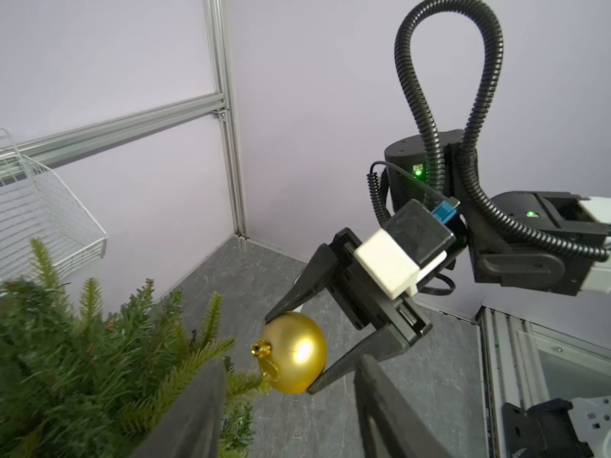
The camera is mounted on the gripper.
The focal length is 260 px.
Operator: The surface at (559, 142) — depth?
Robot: 46.4cm
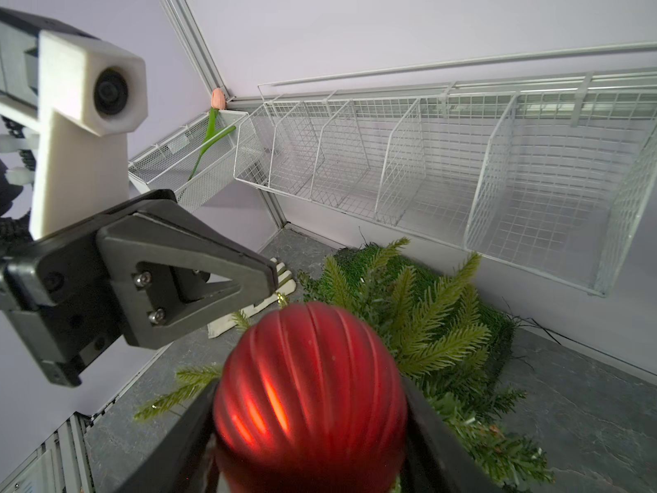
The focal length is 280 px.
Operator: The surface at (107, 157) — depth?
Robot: 12.4cm
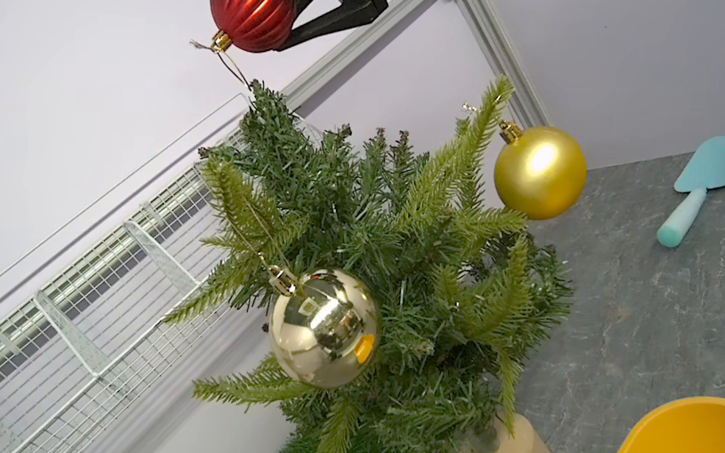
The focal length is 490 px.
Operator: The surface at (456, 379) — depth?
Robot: 34.3cm
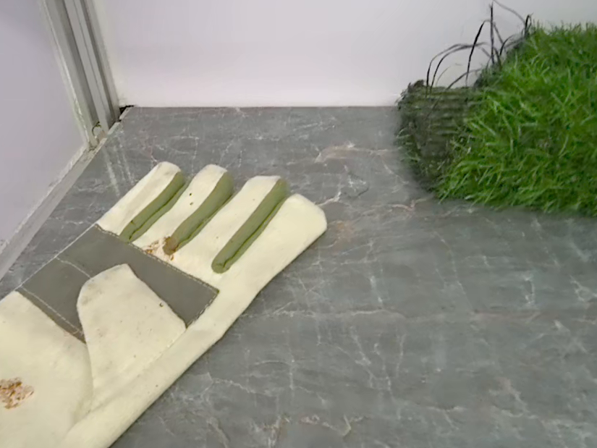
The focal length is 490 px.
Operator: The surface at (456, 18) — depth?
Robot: 45.0cm
